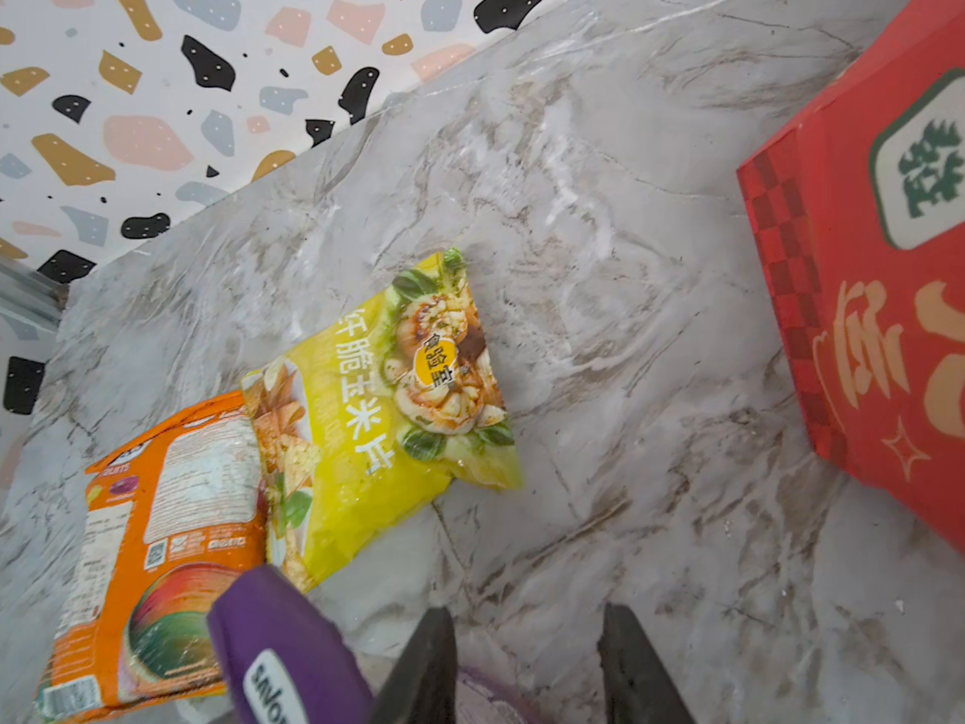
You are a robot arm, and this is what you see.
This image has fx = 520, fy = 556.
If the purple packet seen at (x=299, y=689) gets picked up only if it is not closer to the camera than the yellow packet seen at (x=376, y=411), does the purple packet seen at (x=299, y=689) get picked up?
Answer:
no
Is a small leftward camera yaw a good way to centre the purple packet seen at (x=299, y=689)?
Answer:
yes
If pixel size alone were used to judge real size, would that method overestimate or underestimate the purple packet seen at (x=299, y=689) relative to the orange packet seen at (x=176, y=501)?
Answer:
overestimate
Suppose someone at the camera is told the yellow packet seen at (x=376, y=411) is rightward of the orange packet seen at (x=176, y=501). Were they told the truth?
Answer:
yes
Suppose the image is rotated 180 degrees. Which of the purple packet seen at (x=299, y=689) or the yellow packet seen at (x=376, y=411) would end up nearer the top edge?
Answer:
the purple packet
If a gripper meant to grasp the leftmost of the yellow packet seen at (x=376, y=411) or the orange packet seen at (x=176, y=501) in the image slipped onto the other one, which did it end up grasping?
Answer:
the yellow packet
